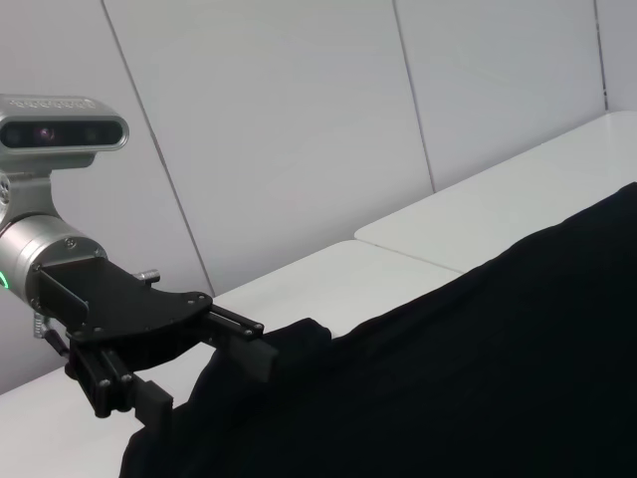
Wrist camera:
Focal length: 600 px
1. What's the z-distance of the spot at pixel 408,22 from the camera?
A) 333 centimeters
B) 173 centimeters
C) 47 centimeters
D) 90 centimeters
D
2. Tell me the distance from the camera to the shirt near 448,377.
A) 99 centimeters
B) 49 centimeters
C) 70 centimeters
D) 142 centimeters
B
3. Need depth of the spot at pixel 473,160 from the camera.
A) 100 centimeters
B) 454 centimeters
C) 214 centimeters
A
